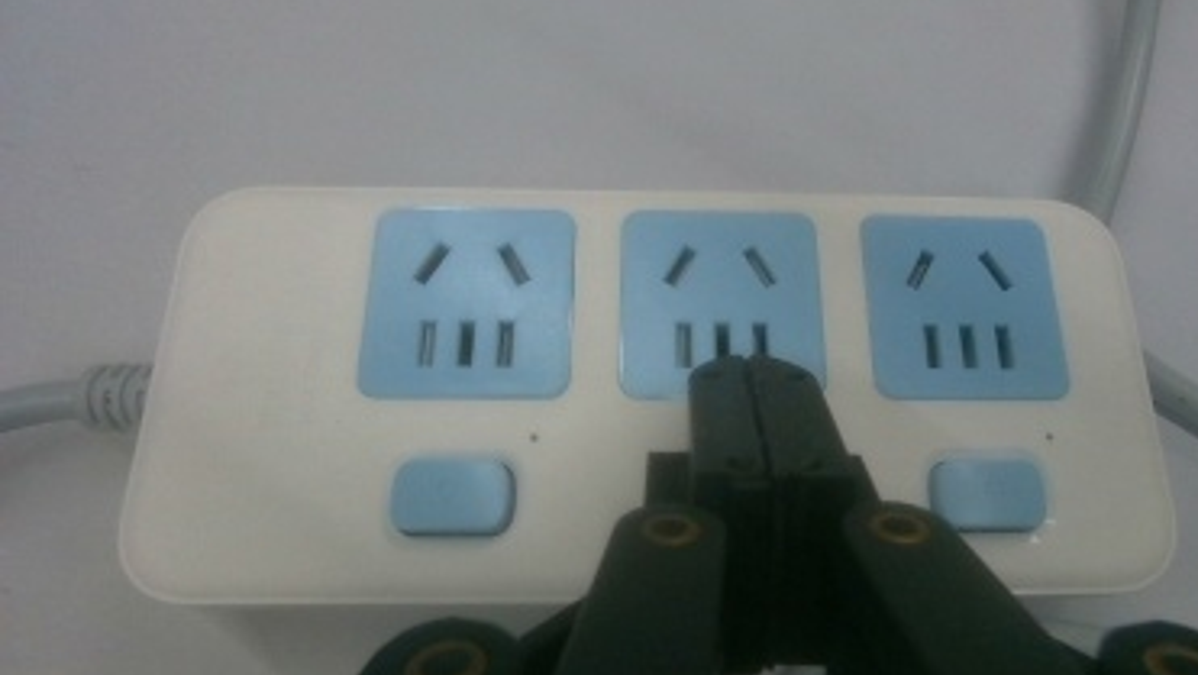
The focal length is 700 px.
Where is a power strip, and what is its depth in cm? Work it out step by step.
Position in the image: (259, 405)
Edges: (150, 395), (1151, 395)
Apparent size = 1151 - 150 = 1001 px
True size ≈ 16.3 cm
Depth = focal length × true size / apparent size = 700 × 16.3 / 1001 = 11.4 cm
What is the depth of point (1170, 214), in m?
0.16
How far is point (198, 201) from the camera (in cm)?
15.3
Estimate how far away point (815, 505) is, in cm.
7.6
